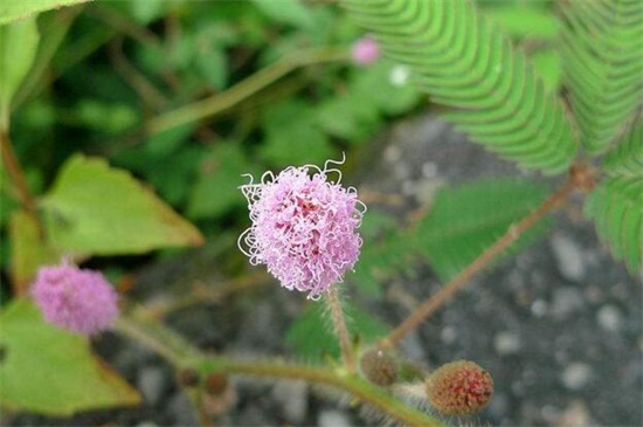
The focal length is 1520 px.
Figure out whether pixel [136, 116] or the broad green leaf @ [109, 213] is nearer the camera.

The broad green leaf @ [109, 213].

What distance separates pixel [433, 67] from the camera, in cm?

24.7 centimeters.

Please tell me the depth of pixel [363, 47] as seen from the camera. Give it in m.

0.343 meters.

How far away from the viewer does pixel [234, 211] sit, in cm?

34.0 centimeters.

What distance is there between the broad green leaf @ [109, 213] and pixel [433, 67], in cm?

7.2 centimeters.

